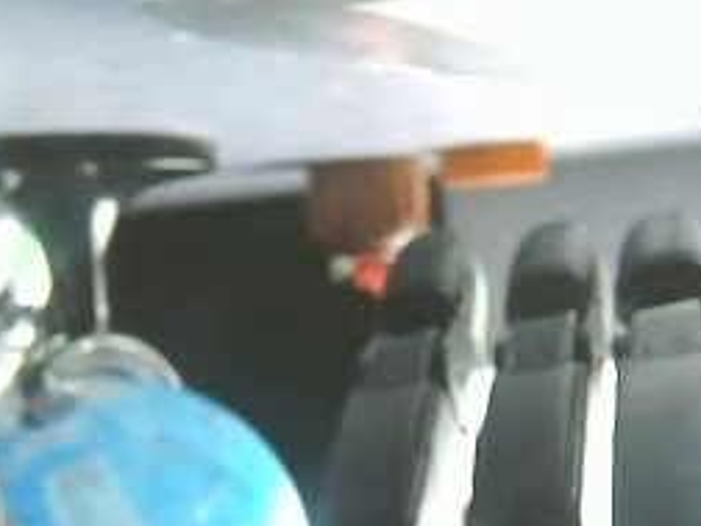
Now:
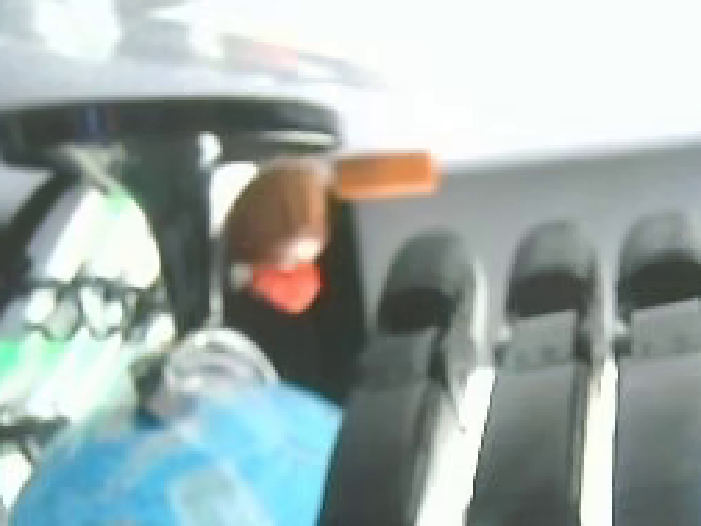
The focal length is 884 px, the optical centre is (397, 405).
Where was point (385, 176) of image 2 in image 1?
[494, 165]
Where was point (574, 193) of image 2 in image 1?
[675, 181]
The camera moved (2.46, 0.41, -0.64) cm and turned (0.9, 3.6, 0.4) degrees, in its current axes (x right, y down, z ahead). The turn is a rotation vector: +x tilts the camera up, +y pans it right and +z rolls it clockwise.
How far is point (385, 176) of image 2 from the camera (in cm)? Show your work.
In image 1: (494, 165)
Lens distortion: small
With the camera's turn undone = (494, 165) rotated by (-0.9, -3.6, -0.4) degrees = (436, 180)
Disparity in x = 436 - 385 = 51 px
Pixels from centre = 436 - 397 = 39 px
Depth = (focal length · move right - pixels from centre · move ahead) / disparity = (884 · 2.46 - 39 · (-0.64)) / 51 = (2174.64 - (-24.96)) / 51 = 2199.6 / 51 = 43.1 cm
